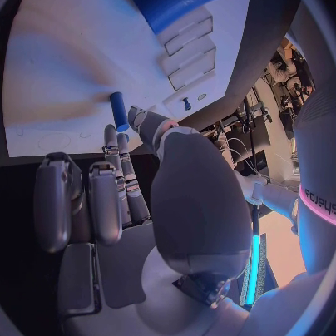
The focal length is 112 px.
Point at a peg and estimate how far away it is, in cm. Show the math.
Location: (118, 112)
Opposite edges: (114, 92), (123, 131)
Size in pixels = sqrt((123 - 114)^2 + (131 - 92)^2) = 40 px
Actual size ≈ 4.3 cm
Depth = focal length * actual size / size in pixels = 112 * 4.3 / 40 = 12.0 cm
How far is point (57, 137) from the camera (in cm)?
15.6
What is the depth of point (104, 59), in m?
0.090
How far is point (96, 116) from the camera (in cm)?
16.4
